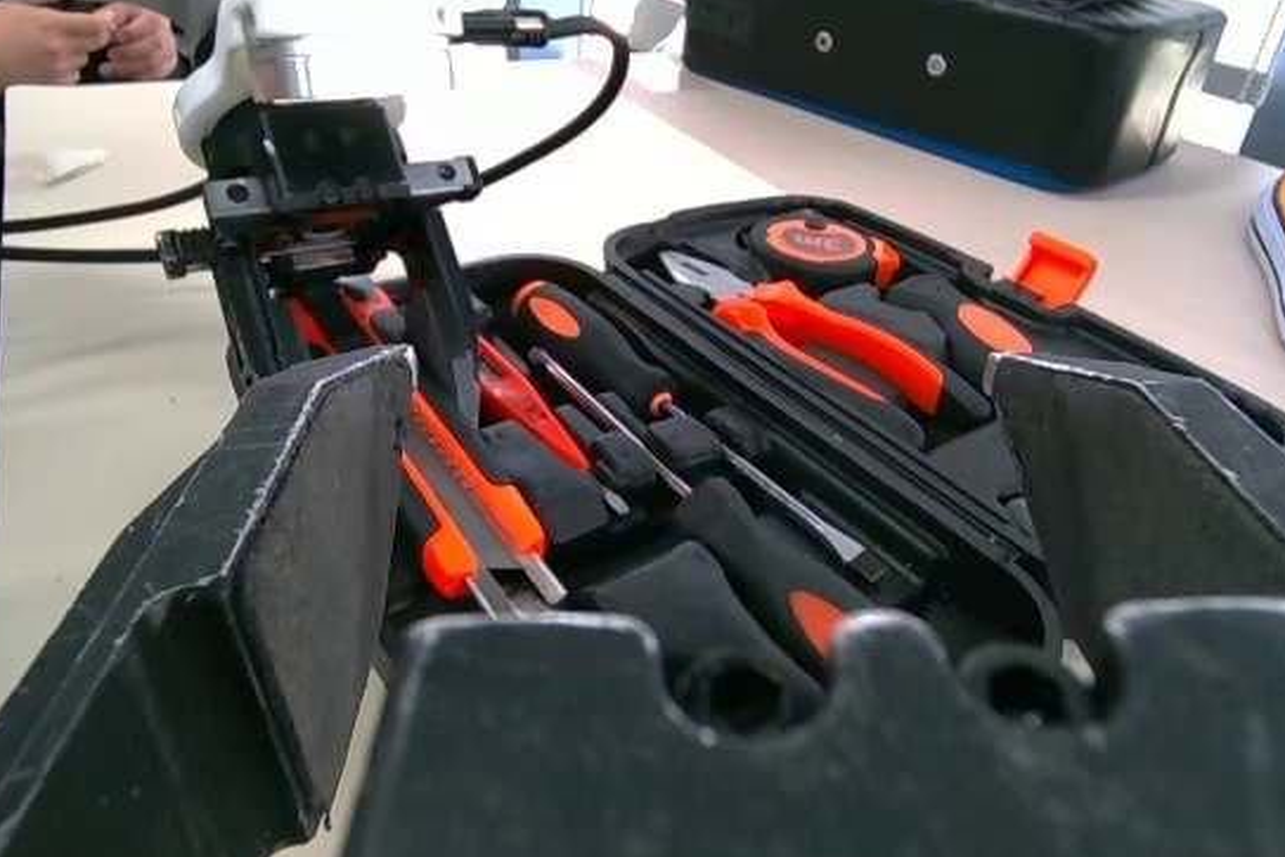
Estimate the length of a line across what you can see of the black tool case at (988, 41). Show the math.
Actual span ≈ 37.5 cm
Opposite edges: (687, 4), (1208, 69)
Apparent span = √((1208 − 687)² + (69 − 4)²) = 525 px
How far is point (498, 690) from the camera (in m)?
0.047
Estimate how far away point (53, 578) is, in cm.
24.7
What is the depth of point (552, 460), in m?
0.270
